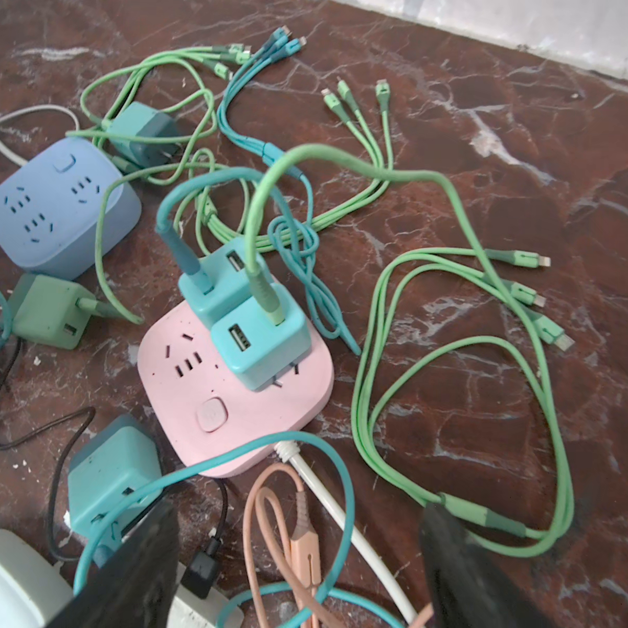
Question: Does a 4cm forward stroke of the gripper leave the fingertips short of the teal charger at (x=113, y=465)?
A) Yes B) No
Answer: A

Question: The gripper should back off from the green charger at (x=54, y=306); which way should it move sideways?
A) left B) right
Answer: B

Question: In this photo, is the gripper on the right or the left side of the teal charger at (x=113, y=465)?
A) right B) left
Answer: A

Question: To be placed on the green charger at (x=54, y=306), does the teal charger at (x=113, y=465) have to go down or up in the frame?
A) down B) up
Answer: B

